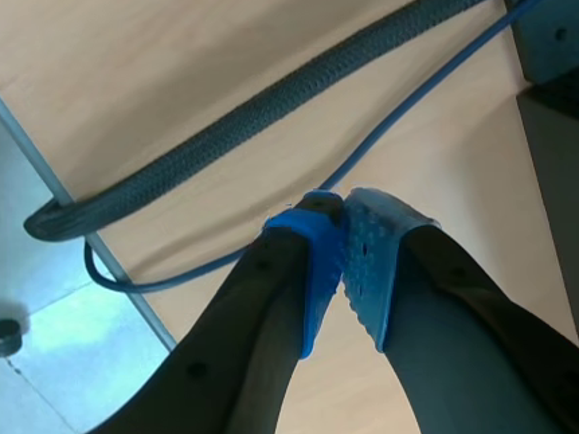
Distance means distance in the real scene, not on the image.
[request] Measure the spot at (x=419, y=12) to the spot at (x=519, y=402), straight line. Tell me briefly.
[reply] 19.0 centimeters
[request] need distance the spot at (x=281, y=51) to the spot at (x=57, y=308)
Tell me briefly.
[reply] Approximately 101.3 centimeters.
[request] Between the spot at (x=507, y=182) and the spot at (x=132, y=429), what's the distance? Tell me briefly.
[reply] Approximately 28.1 centimeters.
